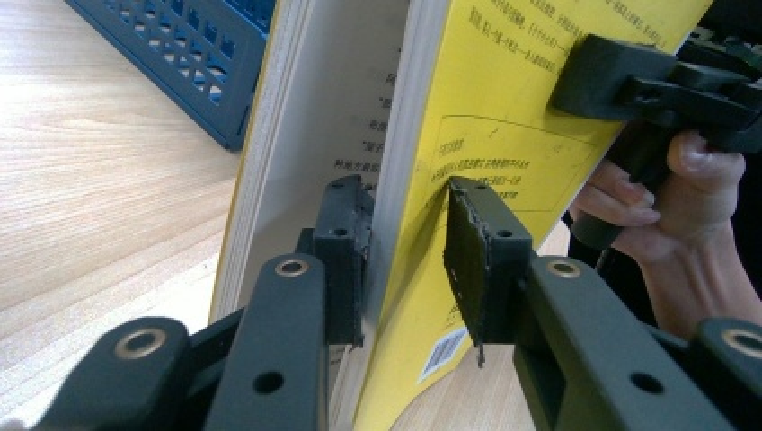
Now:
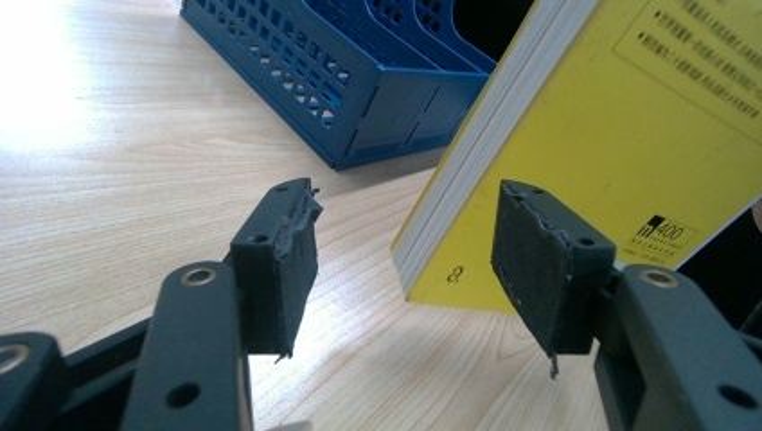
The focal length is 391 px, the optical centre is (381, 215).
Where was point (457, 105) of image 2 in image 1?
hidden
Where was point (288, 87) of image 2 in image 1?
[169, 59]
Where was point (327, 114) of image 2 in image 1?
[215, 89]
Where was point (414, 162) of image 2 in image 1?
hidden
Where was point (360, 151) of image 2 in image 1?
hidden
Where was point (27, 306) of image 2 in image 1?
out of view
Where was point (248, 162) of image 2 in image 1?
[122, 146]
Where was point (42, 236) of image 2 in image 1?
out of view
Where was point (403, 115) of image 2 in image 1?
hidden
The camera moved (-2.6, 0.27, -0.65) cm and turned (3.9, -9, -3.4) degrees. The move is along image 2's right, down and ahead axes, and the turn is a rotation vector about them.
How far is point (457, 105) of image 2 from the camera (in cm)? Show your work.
In image 1: hidden, so can't triangulate
Estimated depth ≈ 37.9 cm
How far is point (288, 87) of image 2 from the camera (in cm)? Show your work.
In image 1: (169, 59)
Lens distortion: small
Corrected for the turn = (169, 59) rotated by (-3.9, 9, 3.4) degrees = (255, 89)
Parallax in x = 255 - 288 = -33 px
Pixels from centre = 255 - 381 = -126 px
Depth = (focal length * move right - pixels from centre * move ahead) / parallax = (391 * (-2.6) - (-126) * (-0.65)) / (-33) = (-1016.6 - 81.9) / (-33) = -1098.5 / (-33) = 33.3 cm
